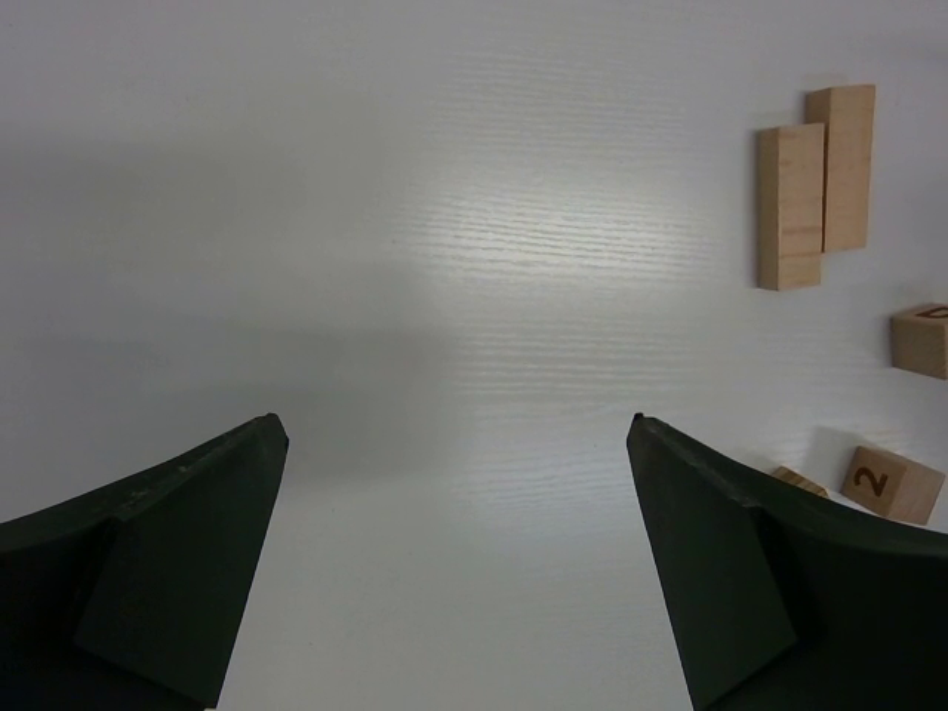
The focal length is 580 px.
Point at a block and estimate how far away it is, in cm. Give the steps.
Position in the image: (840, 107)
Opposite edges: (840, 86), (840, 249)
Span in pixels = 249 - 86 = 163 px
Real span ~ 7.4 cm
Depth = focal length * real span / span in pixels = 580 * 7.4 / 163 = 26.3 cm
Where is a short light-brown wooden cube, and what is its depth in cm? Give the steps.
Position in the image: (920, 329)
Opposite edges: (919, 307), (919, 372)
Span in pixels = 372 - 307 = 65 px
Real span ~ 3.5 cm
Depth = focal length * real span / span in pixels = 580 * 3.5 / 65 = 31.2 cm
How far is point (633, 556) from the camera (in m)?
0.304
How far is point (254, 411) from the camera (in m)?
0.246
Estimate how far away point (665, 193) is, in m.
0.267
